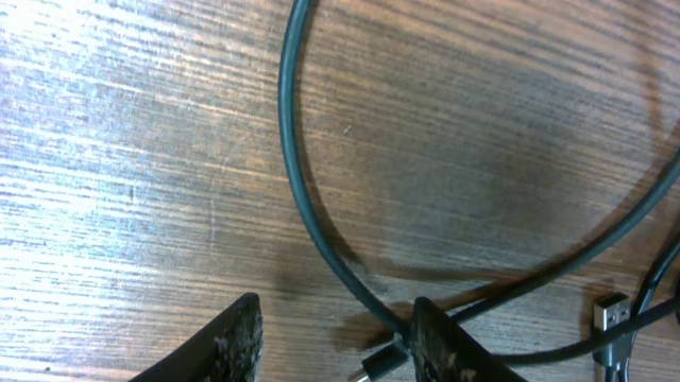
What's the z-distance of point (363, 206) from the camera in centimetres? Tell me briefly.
10.4 cm or so.
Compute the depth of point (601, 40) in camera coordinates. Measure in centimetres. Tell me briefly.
Roughly 9.9 cm from the viewpoint.
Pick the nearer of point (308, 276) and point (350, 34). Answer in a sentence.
Pretty sure it's point (350, 34).
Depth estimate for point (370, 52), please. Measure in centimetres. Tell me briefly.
About 9.0 cm from the camera.
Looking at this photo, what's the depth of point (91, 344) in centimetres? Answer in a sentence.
It's about 10.5 cm away.
